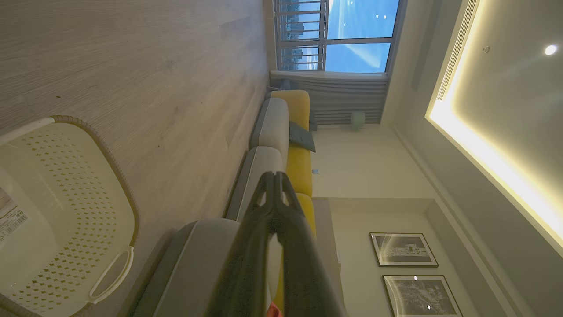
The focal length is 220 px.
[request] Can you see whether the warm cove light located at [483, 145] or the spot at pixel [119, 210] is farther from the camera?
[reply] The warm cove light located at [483, 145].
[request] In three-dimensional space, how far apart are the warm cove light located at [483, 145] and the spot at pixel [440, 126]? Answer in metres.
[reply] About 0.56 metres.
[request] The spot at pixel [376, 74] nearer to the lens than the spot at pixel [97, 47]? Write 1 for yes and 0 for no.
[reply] 0
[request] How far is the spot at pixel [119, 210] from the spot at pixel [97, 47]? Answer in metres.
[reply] My estimate is 0.42 metres.
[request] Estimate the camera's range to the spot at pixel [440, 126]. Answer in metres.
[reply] 2.90 metres, roughly.
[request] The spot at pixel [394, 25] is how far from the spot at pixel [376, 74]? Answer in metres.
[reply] Just about 0.94 metres.
